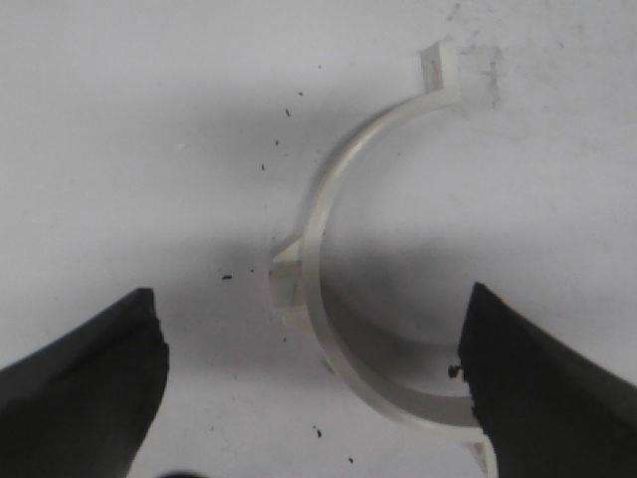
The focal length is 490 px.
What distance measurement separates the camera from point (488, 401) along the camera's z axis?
10.3 cm

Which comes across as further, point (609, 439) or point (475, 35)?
point (475, 35)

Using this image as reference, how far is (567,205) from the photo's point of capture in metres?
0.19

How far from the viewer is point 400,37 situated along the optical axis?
182mm

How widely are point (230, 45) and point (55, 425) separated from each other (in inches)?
5.61

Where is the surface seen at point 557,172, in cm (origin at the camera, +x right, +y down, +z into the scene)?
(9.1, -1.7, 18.8)

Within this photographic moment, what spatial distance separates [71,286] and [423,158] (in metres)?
0.14

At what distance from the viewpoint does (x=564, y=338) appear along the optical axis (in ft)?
0.64

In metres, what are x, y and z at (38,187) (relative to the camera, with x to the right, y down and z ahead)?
(-0.104, -0.011, 0.181)

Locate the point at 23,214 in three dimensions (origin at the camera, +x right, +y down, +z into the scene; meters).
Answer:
(-0.109, -0.001, 0.182)

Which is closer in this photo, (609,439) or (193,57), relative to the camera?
(609,439)

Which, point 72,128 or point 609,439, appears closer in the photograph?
point 609,439

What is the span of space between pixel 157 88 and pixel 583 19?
0.526 ft

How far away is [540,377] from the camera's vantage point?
0.08 m

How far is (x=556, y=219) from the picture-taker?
190 millimetres

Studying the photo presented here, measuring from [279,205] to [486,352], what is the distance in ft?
0.33

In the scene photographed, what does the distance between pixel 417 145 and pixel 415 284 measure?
53 millimetres

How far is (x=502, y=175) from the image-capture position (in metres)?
0.19

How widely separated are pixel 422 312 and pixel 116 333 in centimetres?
12.8

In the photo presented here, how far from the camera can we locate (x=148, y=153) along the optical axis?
7.15 inches

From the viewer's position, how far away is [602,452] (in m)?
0.07
